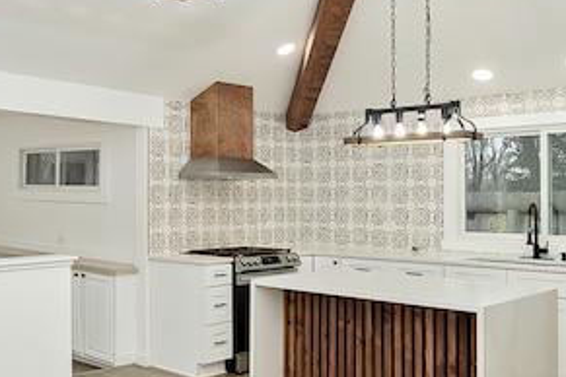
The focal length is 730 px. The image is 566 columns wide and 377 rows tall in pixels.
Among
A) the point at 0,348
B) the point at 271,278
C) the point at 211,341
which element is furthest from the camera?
the point at 211,341

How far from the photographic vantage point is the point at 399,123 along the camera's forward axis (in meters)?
4.09

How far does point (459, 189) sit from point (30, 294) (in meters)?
3.89

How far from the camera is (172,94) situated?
5.94 metres

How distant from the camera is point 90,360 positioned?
5989 millimetres

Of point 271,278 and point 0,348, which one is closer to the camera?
point 0,348

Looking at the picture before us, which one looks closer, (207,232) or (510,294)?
(510,294)

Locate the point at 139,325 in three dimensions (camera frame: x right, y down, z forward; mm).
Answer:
(-1186, 1129, 5901)

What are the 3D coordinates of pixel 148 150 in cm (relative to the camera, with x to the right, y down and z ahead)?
(-110, -31, 585)

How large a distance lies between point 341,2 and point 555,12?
1.35 m

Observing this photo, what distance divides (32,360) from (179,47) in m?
2.51

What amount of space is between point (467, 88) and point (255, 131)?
185 cm

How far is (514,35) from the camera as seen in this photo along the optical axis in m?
5.38

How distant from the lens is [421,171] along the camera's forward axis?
6.57 meters

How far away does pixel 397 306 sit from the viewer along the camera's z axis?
13.7 feet

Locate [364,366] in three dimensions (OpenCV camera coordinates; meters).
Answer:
(0.44, 1.00, 4.27)

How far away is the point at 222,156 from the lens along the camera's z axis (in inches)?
240

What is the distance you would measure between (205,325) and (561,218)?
2849 millimetres

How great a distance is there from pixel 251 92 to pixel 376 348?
9.52 ft

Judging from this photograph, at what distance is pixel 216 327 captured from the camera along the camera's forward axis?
5.61m

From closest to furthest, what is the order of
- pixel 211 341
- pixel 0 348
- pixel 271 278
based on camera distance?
1. pixel 0 348
2. pixel 271 278
3. pixel 211 341

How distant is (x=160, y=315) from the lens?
580 cm

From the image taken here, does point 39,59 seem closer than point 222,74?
Yes
